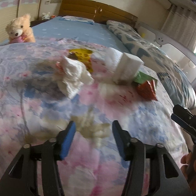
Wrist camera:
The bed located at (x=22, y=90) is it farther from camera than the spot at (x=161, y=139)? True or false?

false

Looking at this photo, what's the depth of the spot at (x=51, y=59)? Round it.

22 centimeters

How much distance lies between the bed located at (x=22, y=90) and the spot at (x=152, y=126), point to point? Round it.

29 centimeters

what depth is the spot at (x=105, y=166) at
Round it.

11 centimeters

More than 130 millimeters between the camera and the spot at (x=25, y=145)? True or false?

false

